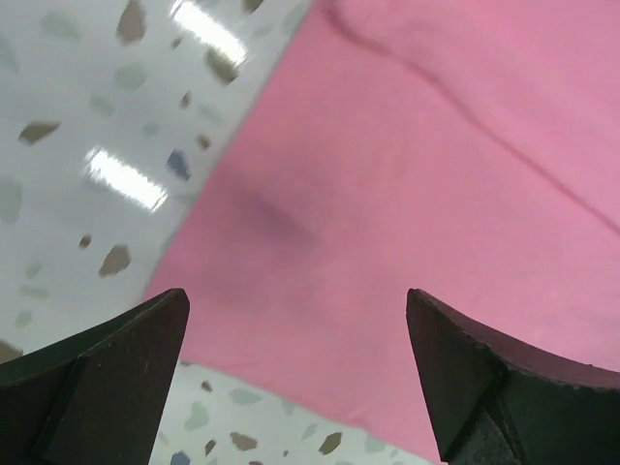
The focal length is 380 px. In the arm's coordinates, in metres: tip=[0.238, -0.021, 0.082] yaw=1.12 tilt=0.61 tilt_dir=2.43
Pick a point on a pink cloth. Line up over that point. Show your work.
Pink cloth: at (455, 173)
Where the gripper would land: (277, 246)
Error right in the picture ≈ 0.108 m
Error up in the picture ≈ 0.041 m
Picture right, in the arm's axes = (cos(yaw), sin(yaw)) = (cos(1.12), sin(1.12)) = (0.436, 0.900)
Picture up, in the arm's axes = (-sin(yaw), cos(yaw)) = (-0.900, 0.436)
Move = error right × picture right + error up × picture up = 0.108 × (0.436, 0.900) + 0.041 × (-0.900, 0.436) = (0.010, 0.115) m
New position = tip + move = (0.238, -0.021) + (0.010, 0.115) = (0.248, 0.094) m
Distance to move = √(0.010² + 0.115²) = 0.115 m
Lined up before the move (within 0.02 m)? 0.115 ≥ 0.02, so no
